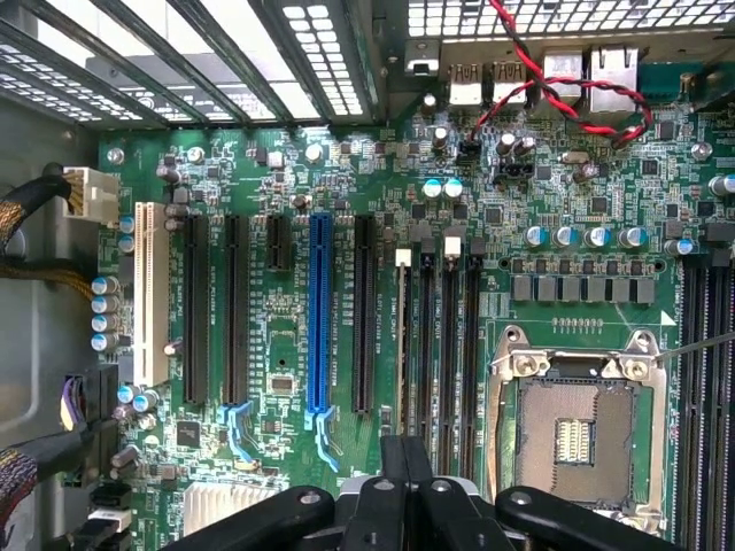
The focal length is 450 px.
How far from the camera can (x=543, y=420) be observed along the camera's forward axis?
0.203 meters

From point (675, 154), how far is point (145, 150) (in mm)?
247

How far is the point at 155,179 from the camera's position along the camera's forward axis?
0.222 metres

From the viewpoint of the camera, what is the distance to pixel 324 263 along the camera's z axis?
20.3 centimetres

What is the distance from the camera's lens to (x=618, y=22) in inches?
6.24

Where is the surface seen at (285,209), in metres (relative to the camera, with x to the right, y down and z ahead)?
(-0.039, -0.034, 0.216)

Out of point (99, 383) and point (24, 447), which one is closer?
point (24, 447)

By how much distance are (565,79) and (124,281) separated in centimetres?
20.9

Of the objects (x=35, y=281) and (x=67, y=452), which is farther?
(x=35, y=281)

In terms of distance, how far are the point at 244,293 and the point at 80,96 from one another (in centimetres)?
10.5

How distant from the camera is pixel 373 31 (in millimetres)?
153

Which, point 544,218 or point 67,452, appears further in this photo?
point 544,218

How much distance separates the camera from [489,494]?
20.6 centimetres

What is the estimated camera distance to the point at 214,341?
0.221 meters

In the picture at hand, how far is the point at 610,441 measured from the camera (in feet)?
0.656

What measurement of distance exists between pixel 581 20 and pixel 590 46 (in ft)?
0.056

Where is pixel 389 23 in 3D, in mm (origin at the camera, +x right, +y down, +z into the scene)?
(8, -92, 160)

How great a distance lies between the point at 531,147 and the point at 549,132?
16mm

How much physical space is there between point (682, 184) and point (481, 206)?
87 millimetres

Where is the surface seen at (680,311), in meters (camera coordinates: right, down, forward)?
(0.138, 0.014, 0.197)

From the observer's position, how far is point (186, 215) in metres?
0.215
